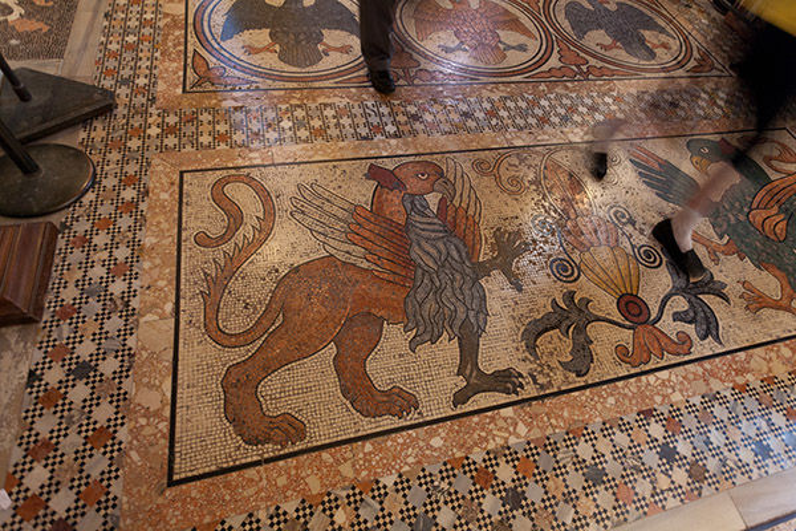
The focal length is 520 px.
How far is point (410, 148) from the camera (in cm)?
195.8
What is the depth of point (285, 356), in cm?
145.6
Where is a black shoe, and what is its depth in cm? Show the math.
Location: (678, 255)
Opposite edges: (657, 225), (701, 278)
Size in pixels = √((701 - 657)² + (278 - 225)²) = 69 px
True size ≈ 24.0 cm
Distance from the camera = focal length · true size / size in pixels = 520 · 24.0 / 69 = 180.9 cm
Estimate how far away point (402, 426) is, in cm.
139.8
